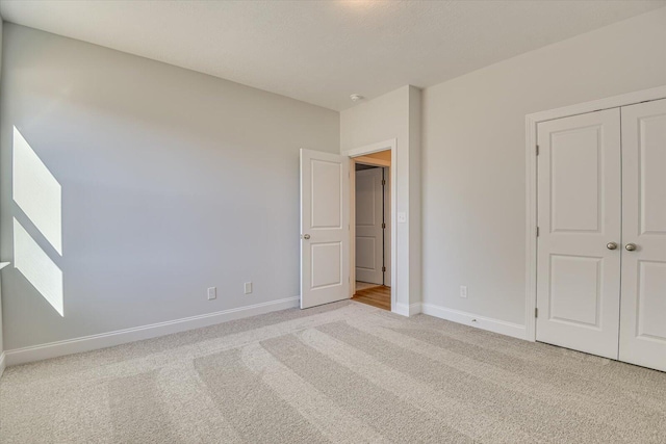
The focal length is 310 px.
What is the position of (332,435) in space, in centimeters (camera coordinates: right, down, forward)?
(0, 112, 164)

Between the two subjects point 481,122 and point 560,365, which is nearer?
point 560,365

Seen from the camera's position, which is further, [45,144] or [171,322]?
[171,322]

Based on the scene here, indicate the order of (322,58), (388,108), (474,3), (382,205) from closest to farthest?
1. (474,3)
2. (322,58)
3. (388,108)
4. (382,205)

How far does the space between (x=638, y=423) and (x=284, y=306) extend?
3.21m

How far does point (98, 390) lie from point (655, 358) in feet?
13.0

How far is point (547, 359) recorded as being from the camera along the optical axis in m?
2.51

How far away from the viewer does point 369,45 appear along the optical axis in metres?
2.77

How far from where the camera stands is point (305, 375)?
7.39 ft

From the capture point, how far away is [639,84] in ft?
7.73

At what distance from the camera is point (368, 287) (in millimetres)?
5285

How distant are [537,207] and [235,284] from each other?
3.19m

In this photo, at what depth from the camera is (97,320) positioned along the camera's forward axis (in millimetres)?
2762

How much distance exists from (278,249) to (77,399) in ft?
7.56

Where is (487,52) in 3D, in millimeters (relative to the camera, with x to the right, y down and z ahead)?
(1434, -1575, 2885)

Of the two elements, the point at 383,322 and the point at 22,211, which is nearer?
the point at 22,211

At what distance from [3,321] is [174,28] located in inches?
105

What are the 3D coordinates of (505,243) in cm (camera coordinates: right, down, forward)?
(170, 22, 307)

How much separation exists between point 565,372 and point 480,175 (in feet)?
6.14

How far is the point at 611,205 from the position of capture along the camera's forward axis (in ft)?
8.13

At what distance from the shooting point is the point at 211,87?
3396 mm

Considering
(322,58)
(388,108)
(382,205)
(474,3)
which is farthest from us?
(382,205)

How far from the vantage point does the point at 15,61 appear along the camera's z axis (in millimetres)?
2459
